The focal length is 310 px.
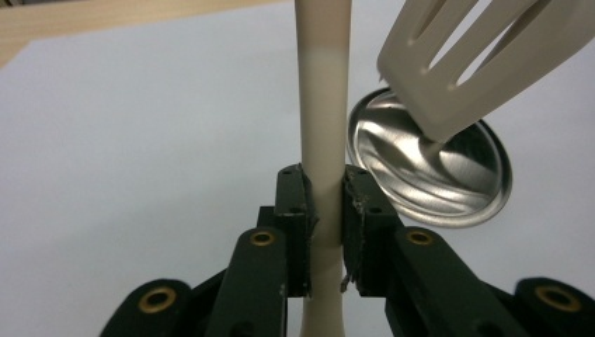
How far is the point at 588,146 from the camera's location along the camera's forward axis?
0.978 feet

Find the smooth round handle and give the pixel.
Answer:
(320,106)

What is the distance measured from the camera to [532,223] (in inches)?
9.62

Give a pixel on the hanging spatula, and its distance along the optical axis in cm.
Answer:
[483, 48], 13.3 cm

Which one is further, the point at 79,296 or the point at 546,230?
the point at 546,230

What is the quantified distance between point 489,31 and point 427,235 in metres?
0.11

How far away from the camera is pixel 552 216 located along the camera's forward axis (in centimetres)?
25.0

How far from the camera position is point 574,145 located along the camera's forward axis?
29.7 cm

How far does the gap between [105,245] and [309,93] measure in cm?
18.1

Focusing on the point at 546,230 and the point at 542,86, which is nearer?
the point at 546,230

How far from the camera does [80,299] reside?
0.18 m

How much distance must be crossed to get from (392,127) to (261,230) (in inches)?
8.75

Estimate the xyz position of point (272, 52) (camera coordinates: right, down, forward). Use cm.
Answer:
(-2.5, -12.0, 31.4)

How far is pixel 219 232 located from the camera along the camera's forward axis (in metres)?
0.21

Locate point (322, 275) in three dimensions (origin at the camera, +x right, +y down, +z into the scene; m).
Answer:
(0.008, 0.033, 0.095)

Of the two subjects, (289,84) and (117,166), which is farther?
(289,84)

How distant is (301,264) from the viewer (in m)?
0.08

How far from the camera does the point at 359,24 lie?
362 mm

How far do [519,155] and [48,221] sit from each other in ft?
1.26
